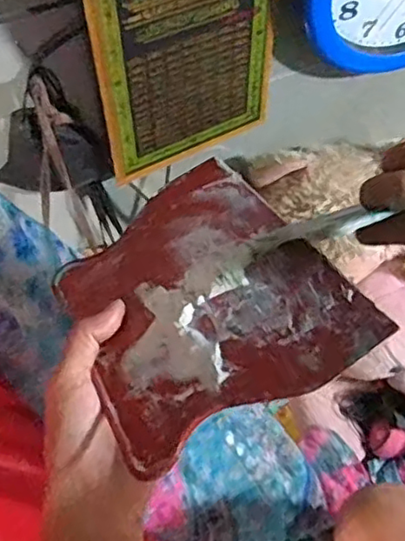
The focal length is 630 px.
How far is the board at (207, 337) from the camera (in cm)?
37.1
